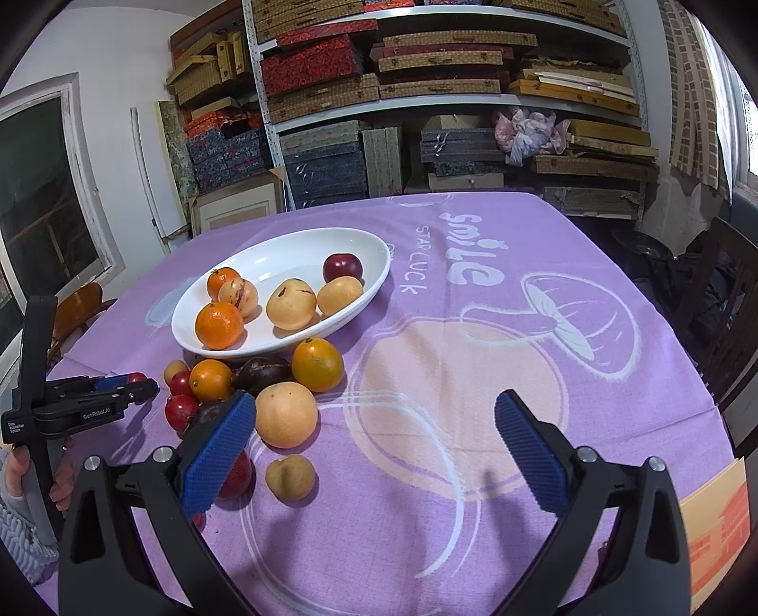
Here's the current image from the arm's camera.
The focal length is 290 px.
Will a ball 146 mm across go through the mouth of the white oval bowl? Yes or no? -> yes
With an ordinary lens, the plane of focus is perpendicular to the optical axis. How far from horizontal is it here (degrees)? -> 55
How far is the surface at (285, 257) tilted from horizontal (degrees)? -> 29
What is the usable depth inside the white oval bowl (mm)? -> 29
